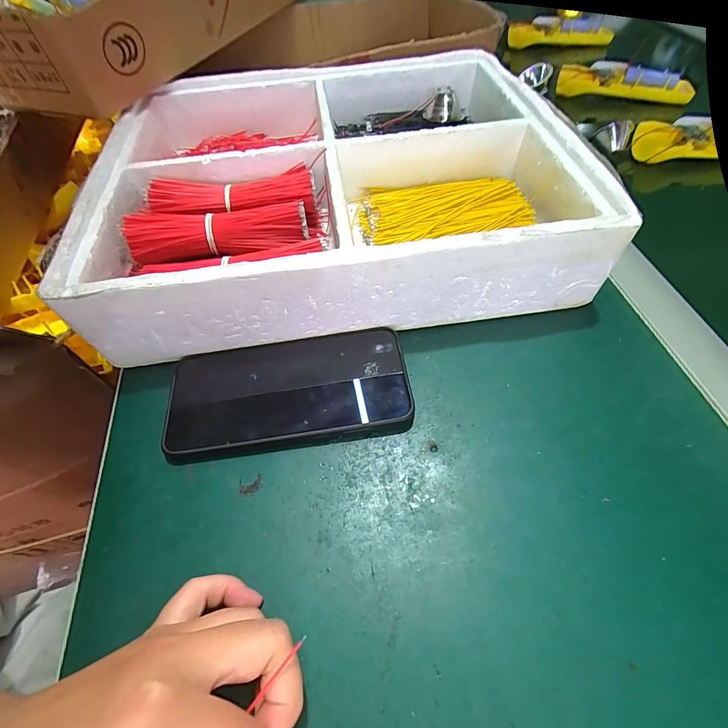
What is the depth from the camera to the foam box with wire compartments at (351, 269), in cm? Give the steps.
Edge pixels: (37, 291), (639, 212)
Actual size across the view ≈ 55.6 cm
Size in pixels = √((639 - 37)² + (291 - 212)²) = 607 px
Focal length ≈ 390 px
Distance from the camera = focal length × actual size / size in pixels = 390 × 55.6 / 607 = 35.7 cm
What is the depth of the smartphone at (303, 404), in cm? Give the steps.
Edge pixels: (167, 413), (408, 377)
Actual size across the view ≈ 17.2 cm
Size in pixels = √((408 - 167)² + (413 - 377)²) = 244 px
Distance from the camera = focal length × actual size / size in pixels = 390 × 17.2 / 244 = 27.5 cm
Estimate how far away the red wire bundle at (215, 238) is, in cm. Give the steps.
Edge pixels: (125, 240), (308, 227)
Actual size across the view ≈ 14.2 cm
Size in pixels = √((308 - 125)² + (240 - 227)²) = 183 px
Distance from the camera = focal length × actual size / size in pixels = 390 × 14.2 / 183 = 30.3 cm
